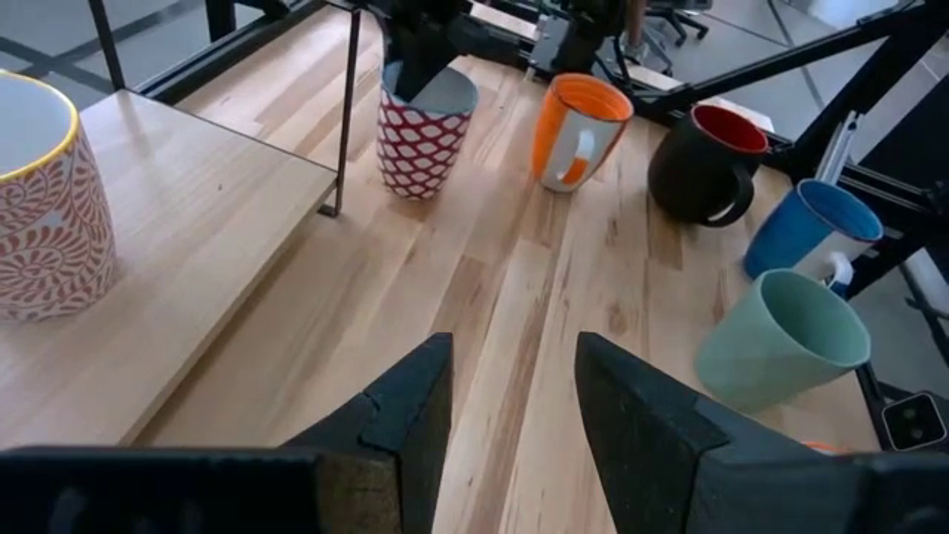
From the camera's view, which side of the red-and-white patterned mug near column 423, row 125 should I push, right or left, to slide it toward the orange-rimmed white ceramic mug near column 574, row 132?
left

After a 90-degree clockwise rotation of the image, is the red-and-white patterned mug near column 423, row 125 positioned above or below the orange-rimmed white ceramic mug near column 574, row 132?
above

